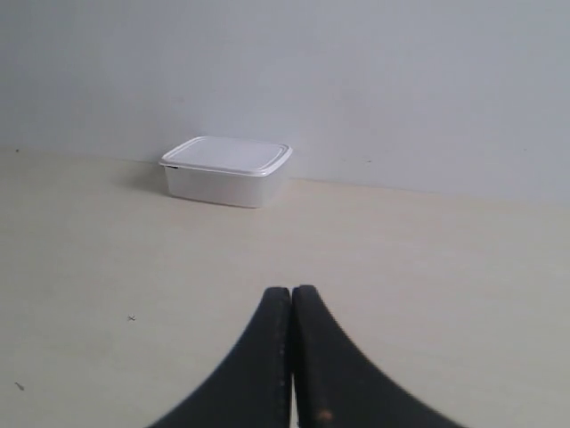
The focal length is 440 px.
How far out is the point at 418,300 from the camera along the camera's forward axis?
0.453m

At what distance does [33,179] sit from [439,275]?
0.638 m

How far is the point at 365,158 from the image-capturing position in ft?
2.179

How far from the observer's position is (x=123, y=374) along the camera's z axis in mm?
375

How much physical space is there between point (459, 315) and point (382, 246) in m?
0.132

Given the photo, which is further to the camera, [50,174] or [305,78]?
[50,174]

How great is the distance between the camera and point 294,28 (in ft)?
1.981

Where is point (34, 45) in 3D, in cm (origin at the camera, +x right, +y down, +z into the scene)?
(-41.4, -25.2, 73.5)

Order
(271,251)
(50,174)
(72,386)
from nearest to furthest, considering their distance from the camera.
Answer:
(72,386) < (271,251) < (50,174)

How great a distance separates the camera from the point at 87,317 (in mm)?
436

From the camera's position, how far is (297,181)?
715 mm

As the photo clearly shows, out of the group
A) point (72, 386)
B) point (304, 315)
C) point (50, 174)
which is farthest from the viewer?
point (50, 174)

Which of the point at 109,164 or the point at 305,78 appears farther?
the point at 109,164

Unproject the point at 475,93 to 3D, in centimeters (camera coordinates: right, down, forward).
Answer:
(24.9, -13.6, 57.7)

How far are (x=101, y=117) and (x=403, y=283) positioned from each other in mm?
579

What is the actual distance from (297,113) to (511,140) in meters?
0.297

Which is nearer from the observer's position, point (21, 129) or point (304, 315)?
point (304, 315)

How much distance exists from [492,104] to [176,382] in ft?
1.640

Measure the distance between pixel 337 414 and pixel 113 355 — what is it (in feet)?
1.253

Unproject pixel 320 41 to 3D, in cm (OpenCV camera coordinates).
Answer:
(5.0, -21.4, 60.3)

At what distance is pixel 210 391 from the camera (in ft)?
0.232

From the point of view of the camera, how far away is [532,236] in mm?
559

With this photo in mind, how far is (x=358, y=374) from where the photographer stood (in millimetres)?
75
